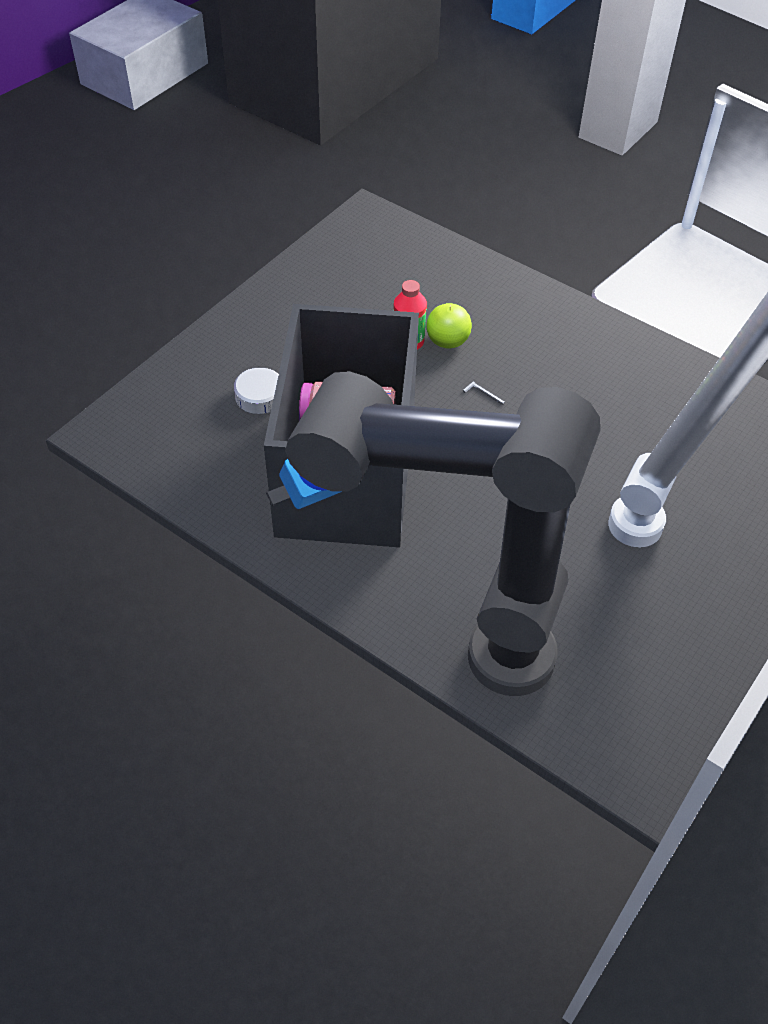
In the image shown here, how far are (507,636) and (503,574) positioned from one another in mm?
103

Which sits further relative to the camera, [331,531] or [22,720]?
[22,720]

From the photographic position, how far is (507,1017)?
2135mm

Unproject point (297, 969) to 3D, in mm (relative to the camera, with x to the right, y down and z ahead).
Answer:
(-171, 903, 2185)

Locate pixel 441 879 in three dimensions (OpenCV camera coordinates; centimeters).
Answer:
(11.9, 76.2, 229.8)

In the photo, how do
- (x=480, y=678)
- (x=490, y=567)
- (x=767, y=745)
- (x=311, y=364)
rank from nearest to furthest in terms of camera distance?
(x=480, y=678) → (x=490, y=567) → (x=311, y=364) → (x=767, y=745)

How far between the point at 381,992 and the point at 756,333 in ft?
4.852

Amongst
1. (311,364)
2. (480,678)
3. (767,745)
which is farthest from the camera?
(767,745)

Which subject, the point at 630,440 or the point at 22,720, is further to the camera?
the point at 22,720

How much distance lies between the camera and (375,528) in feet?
5.595

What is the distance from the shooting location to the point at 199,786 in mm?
2416

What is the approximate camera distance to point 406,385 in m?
1.650

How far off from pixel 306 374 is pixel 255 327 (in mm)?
233

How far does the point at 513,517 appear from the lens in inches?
52.03

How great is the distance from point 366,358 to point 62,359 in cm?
166.9

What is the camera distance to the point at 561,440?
1.204 m

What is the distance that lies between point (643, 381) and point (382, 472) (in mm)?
619

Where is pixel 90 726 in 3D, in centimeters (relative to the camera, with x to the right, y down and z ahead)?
(-66.3, 48.4, 250.0)

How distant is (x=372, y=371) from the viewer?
1.844m

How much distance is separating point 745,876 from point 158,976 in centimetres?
121.4

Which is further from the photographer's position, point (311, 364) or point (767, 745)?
point (767, 745)

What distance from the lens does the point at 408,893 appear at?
2.279m

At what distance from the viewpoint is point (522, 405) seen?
1.265m
